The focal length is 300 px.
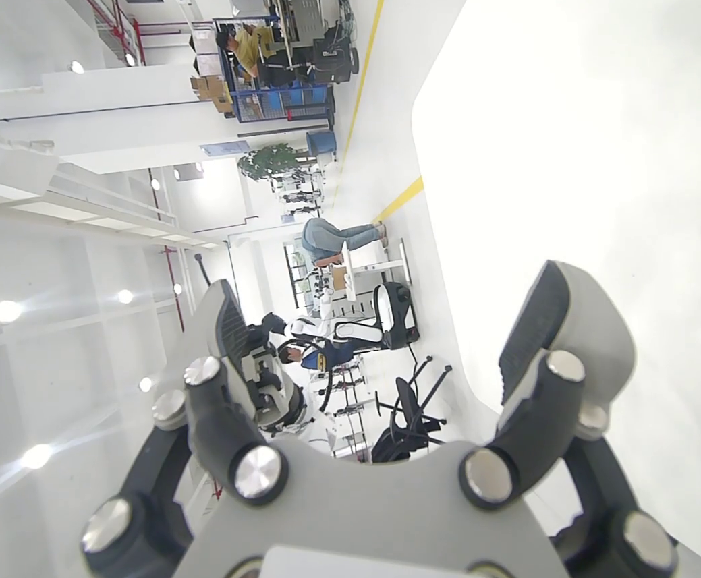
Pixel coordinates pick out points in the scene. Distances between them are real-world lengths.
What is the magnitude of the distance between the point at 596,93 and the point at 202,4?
6686 millimetres

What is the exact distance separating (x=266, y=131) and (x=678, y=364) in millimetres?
5227

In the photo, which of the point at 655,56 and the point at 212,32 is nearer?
the point at 655,56

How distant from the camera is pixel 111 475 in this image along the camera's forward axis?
4.31 metres

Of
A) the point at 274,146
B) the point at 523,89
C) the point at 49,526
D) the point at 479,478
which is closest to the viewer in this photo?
the point at 479,478

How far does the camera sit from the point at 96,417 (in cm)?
428.4

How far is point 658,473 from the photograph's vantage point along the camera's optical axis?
0.817 feet

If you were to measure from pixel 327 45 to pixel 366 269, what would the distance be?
2.52 meters

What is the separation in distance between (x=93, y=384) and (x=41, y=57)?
14.044 ft

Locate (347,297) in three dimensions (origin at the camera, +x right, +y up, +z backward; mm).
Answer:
(-6, -67, -3187)

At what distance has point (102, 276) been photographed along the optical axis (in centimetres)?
494.5

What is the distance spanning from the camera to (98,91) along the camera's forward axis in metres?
3.99

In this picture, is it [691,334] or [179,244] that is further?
[179,244]

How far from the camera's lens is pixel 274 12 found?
3145 millimetres

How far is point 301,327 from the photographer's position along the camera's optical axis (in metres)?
2.93

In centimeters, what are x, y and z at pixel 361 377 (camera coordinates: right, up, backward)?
(24.7, -155.1, -560.9)

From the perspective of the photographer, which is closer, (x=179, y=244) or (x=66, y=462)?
(x=66, y=462)

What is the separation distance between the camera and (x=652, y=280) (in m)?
0.21

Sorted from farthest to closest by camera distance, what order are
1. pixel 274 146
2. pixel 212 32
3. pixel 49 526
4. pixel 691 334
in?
pixel 274 146 → pixel 212 32 → pixel 49 526 → pixel 691 334

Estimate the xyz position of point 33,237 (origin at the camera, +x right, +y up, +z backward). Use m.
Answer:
(-3.981, 0.700, -4.139)

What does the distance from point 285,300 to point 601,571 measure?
6.76 m

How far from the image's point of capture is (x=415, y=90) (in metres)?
1.90

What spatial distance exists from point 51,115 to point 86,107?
406 mm
